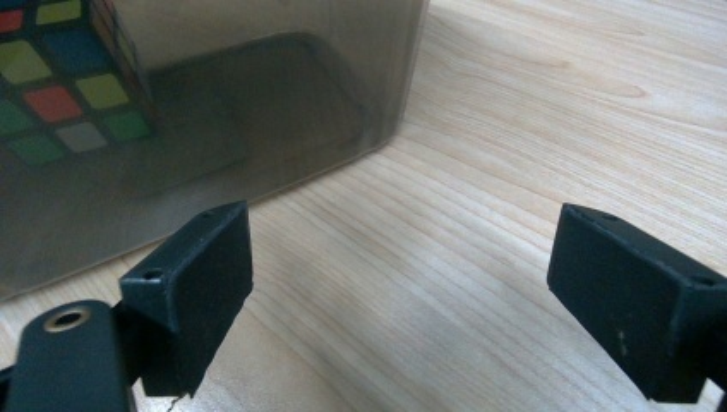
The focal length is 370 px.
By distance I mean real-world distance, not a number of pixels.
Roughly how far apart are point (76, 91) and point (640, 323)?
13.3 cm

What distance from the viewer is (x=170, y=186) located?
0.418ft

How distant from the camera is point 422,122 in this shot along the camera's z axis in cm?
18.7

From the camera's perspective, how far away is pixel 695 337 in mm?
61

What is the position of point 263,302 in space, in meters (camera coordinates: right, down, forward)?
(-0.035, 0.035, 0.132)

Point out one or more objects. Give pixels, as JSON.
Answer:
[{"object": "colourful puzzle cube", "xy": [62, 81]}]

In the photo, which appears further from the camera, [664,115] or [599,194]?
[664,115]

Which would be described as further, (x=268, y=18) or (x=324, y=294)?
(x=324, y=294)

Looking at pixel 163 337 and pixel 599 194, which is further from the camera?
pixel 599 194

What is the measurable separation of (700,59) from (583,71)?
72 millimetres

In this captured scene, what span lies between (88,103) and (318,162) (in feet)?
0.27

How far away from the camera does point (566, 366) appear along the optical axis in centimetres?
11.8

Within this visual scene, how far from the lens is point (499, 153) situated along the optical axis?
0.17 metres

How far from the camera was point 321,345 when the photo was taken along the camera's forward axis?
12.3 centimetres

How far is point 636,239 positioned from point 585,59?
0.19 metres

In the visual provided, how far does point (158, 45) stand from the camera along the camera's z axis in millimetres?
92

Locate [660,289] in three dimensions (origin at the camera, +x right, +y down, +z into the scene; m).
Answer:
(0.051, 0.014, 0.064)

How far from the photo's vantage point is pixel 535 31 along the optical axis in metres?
0.24
